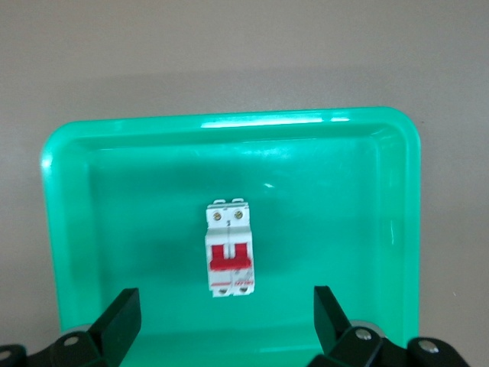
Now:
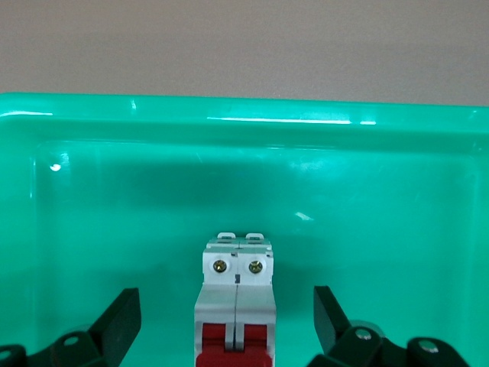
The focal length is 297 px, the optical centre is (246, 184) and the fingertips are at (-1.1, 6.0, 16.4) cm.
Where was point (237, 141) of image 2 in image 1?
[221, 139]
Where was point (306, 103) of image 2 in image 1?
[262, 113]
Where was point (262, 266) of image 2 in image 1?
[242, 214]
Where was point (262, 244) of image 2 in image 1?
[242, 202]
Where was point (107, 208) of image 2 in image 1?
[138, 192]
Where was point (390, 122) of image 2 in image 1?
[317, 121]
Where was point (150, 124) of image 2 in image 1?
[163, 134]
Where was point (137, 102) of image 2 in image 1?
[153, 121]
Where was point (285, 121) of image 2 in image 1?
[250, 125]
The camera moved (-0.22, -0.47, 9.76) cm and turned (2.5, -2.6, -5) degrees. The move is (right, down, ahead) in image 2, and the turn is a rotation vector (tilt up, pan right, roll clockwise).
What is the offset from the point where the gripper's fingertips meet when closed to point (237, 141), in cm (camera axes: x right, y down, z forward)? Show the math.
In image 1: (221, 139)
Lens distortion: small
With the camera's turn undone = (221, 139) rotated by (-2.5, 2.6, 5) degrees = (238, 151)
Shift in y = 151 - 141 = 10 px
Pixels from centre = 151 - 184 = -33 px
Depth = (focal length * move down - pixels from centre * move ahead) / shift = (297 * (-0.47) - (-33) * 9.76) / 10 = (-139.59 - (-322.08)) / 10 = 182.49 / 10 = 18.2 cm
Right of the camera = (x - centre x) * depth / focal length = (237 - 246) * 18.2 / 297 = -0.6 cm
Down from the camera = (y - centre y) * depth / focal length = (141 - 184) * 18.2 / 297 = -2.6 cm
From the fingertips = (right, down, depth) - fingertips = (-0.6, -2.6, 18.2) - (-1.1, 6.0, 16.4) = (0.5, -8.6, 1.8) cm
If I closed now, would that point be between the fingertips? no
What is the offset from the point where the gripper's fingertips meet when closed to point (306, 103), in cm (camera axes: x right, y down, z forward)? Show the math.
In image 1: (262, 113)
Lens distortion: small
With the camera's turn undone = (262, 113) rotated by (-2.5, 2.6, 5) degrees = (281, 129)
Shift in y = 129 - 103 = 26 px
Pixels from centre = 129 - 184 = -55 px
Depth = (focal length * move down - pixels from centre * move ahead) / shift = (297 * (-0.47) - (-55) * 9.76) / 26 = (-139.59 - (-536.8)) / 26 = 397.21 / 26 = 15.3 cm
Right of the camera = (x - centre x) * depth / focal length = (306 - 246) * 15.3 / 297 = 3.1 cm
Down from the camera = (y - centre y) * depth / focal length = (103 - 184) * 15.3 / 297 = -4.2 cm
From the fingertips = (right, down, depth) - fingertips = (3.1, -4.2, 15.3) - (-1.1, 6.0, 16.4) = (4.2, -10.2, -1.1) cm
If I closed now, would that point be between the fingertips? no
